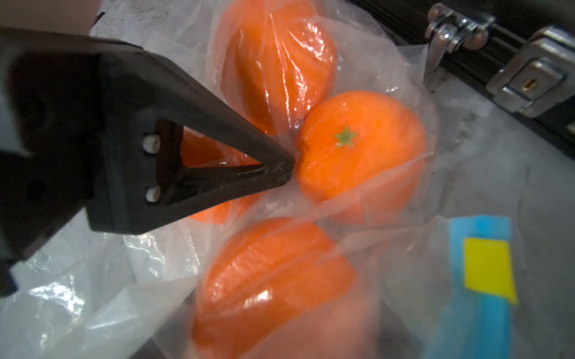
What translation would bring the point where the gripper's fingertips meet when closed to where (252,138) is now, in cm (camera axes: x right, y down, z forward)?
(-1.4, -6.7, -0.6)

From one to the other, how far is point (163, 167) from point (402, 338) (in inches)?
4.05

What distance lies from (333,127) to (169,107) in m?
0.08

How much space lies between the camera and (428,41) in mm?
134

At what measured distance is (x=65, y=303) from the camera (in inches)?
8.53

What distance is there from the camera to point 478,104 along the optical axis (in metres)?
0.13

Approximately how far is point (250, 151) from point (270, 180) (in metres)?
0.02

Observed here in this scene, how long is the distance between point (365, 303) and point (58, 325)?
12.49 inches

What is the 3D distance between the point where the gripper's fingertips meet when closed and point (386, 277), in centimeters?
7.4

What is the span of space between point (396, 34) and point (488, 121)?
0.277 feet

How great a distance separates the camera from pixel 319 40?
11.5 cm

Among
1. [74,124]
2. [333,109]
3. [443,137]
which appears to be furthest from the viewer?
[443,137]

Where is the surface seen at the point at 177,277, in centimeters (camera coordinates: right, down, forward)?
(-9.4, 8.3, 18.0)

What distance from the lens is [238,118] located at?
8.6 cm

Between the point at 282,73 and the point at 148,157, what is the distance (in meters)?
0.08

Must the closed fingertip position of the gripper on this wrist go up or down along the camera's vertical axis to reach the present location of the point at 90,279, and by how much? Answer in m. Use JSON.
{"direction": "down", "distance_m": 0.049}

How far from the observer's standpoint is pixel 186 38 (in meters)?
0.25

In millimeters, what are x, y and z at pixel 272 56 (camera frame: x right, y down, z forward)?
(-6, -64, 114)

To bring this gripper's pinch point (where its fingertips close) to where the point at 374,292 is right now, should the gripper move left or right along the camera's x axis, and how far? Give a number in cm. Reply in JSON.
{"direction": "right", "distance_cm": 5.7}

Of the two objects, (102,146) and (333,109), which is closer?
(102,146)

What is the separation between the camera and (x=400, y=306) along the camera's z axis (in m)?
0.12

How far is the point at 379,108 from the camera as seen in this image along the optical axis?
10.8 centimetres

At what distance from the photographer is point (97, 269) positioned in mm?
213

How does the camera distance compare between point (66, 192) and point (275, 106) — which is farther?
point (275, 106)

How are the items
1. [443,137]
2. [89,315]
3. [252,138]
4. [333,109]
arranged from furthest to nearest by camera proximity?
[89,315] → [443,137] → [333,109] → [252,138]

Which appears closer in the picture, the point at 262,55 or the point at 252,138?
the point at 252,138

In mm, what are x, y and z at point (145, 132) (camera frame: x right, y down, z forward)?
(-48, -15, 71)
